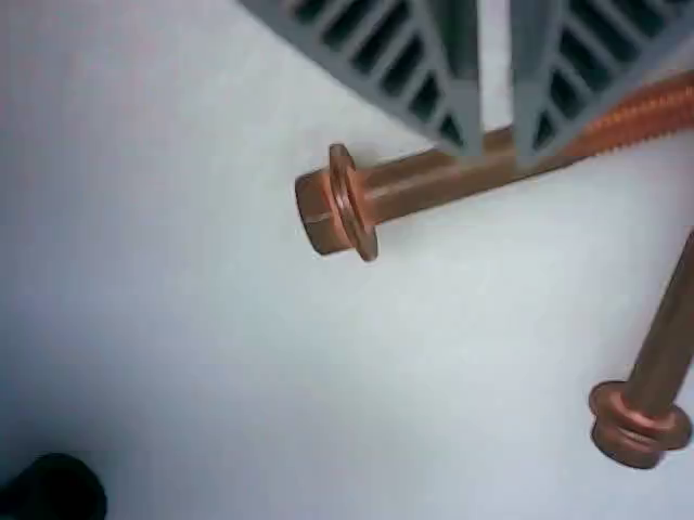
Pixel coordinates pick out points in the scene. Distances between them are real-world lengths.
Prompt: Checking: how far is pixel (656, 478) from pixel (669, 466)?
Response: Around 0.6 centimetres

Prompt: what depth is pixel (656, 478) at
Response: Around 16.3 centimetres

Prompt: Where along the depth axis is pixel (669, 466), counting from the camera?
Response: Around 16.5 centimetres

